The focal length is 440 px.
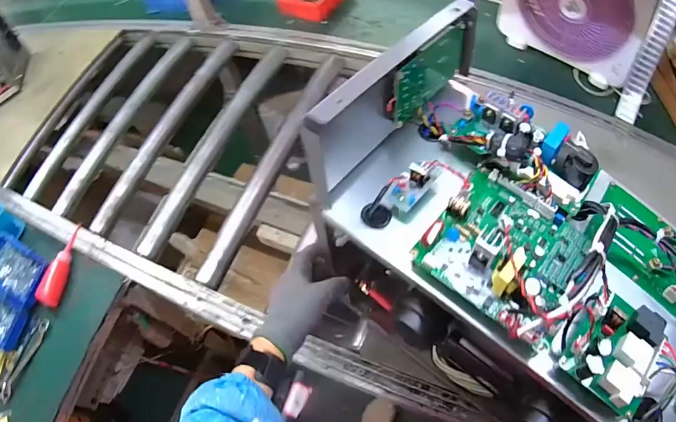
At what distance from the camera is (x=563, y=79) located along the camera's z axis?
0.899 m

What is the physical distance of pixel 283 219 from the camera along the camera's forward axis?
1034 mm

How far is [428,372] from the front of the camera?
60.2 centimetres

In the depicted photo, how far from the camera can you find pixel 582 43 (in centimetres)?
83.2

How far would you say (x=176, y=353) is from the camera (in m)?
1.116

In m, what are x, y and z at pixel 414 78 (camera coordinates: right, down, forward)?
(0.075, -0.131, 0.413)

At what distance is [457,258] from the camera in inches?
14.82

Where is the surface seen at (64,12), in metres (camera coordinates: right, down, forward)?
(-1.093, -0.856, 1.407)

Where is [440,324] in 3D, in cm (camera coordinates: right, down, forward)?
(10.6, 11.4, 42.9)

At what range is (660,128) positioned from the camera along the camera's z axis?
79.9cm

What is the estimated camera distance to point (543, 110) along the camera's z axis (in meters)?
0.810

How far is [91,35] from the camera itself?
3.816 ft
